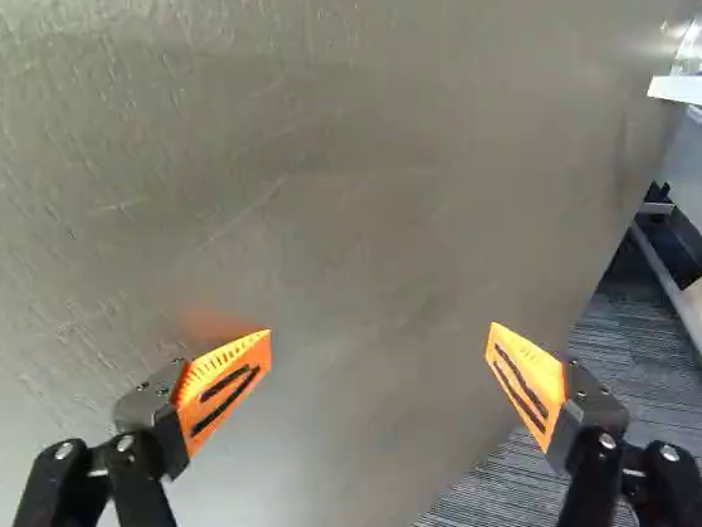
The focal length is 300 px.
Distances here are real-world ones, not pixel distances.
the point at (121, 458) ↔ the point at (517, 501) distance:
103.5 cm.
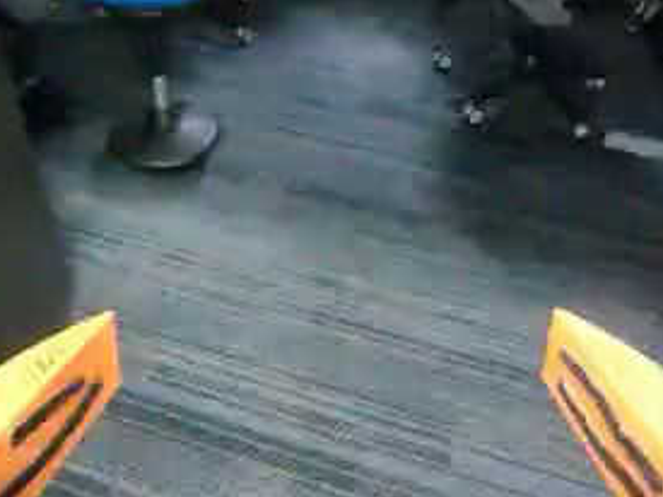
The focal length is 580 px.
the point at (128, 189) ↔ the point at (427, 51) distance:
128.3 cm.
